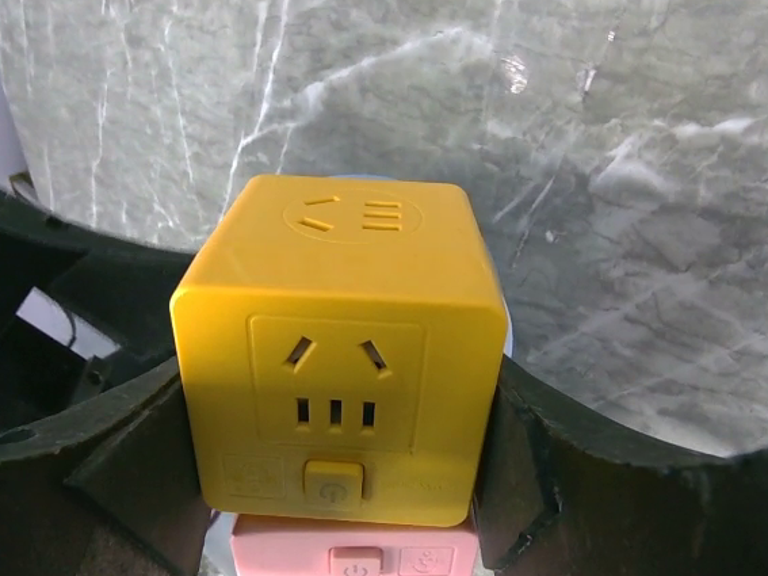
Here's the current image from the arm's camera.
<question>Depth to the plug at column 340, row 312, please.
[a] 43 millimetres
[b] 21 millimetres
[c] 180 millimetres
[d] 88 millimetres</question>
<answer>d</answer>
<question>Would you say the plug at column 340, row 312 is wider than 40 millimetres?
[a] Yes
[b] No</question>
<answer>a</answer>
